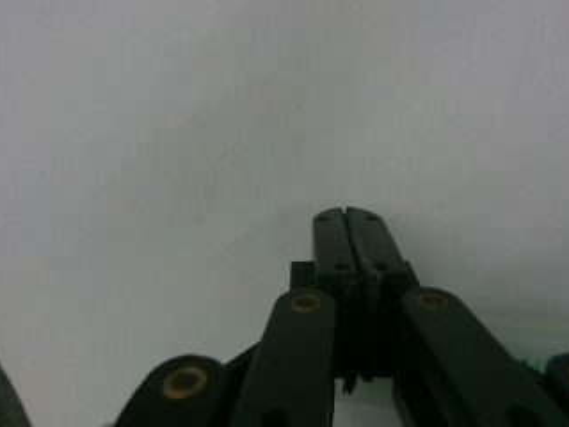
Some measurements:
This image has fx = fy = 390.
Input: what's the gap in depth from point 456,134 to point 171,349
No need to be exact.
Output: 3 cm
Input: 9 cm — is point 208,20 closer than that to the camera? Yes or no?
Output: no
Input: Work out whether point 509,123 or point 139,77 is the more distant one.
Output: point 139,77
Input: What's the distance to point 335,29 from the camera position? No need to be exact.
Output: 13 cm
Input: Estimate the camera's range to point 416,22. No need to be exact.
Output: 12 cm
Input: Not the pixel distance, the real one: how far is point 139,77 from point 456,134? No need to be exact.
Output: 12 cm
